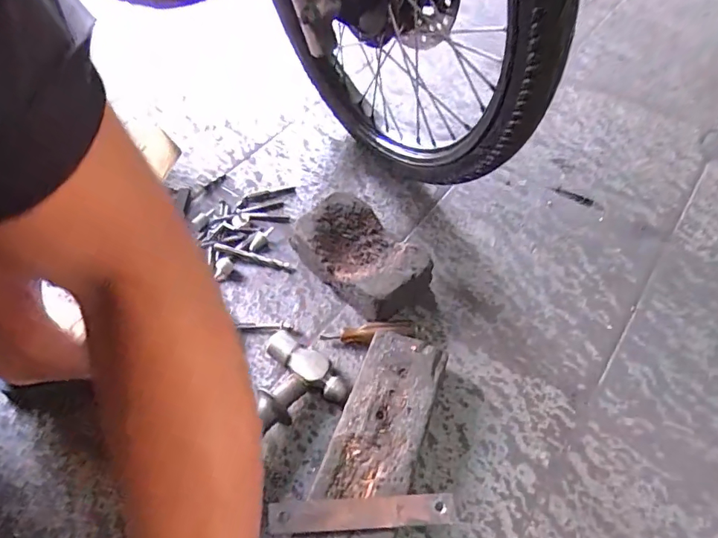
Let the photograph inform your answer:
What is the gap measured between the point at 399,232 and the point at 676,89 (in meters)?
0.62

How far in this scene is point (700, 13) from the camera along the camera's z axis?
1.04m

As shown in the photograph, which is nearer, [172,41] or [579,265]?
[579,265]

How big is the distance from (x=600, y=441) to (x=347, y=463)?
0.28m

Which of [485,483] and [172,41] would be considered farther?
[172,41]

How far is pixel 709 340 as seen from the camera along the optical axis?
22.50 inches

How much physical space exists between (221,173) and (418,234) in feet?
1.08

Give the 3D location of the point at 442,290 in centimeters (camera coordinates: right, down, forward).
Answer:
(10.9, 3.0, 61.3)

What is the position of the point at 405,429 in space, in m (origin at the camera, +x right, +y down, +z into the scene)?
(0.047, 0.164, 0.460)

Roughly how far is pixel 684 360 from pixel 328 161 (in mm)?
554

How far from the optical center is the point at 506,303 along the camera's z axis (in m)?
0.59

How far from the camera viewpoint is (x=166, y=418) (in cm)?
21.5

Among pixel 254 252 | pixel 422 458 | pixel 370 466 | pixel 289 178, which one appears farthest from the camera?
pixel 289 178

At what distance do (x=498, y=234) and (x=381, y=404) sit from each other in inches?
12.66

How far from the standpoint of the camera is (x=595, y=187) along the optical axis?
2.370 feet

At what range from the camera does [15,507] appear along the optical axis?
17.49 inches

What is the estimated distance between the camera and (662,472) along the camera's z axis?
1.568 ft

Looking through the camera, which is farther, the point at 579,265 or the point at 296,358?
the point at 579,265

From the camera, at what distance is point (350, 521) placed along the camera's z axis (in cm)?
40.9

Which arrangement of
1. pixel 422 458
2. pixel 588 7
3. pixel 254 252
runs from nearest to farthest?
pixel 422 458, pixel 254 252, pixel 588 7

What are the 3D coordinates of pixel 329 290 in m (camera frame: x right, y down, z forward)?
(-0.039, 0.029, 0.602)

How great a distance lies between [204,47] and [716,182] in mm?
947

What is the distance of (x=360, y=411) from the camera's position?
47.0 cm
